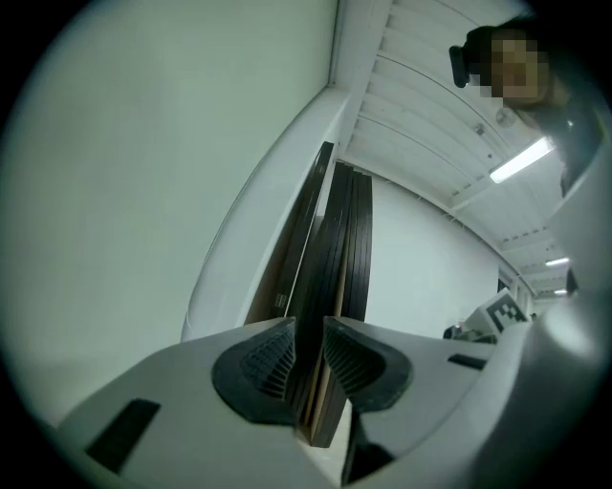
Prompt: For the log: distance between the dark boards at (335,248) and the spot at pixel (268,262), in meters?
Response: 0.33

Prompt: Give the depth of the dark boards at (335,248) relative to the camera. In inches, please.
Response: 28

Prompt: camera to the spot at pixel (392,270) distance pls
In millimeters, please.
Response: 1477

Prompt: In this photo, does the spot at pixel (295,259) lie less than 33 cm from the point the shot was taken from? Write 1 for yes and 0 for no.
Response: 0

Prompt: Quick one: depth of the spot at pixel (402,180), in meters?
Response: 1.73

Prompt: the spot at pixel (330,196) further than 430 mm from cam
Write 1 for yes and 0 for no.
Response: 1

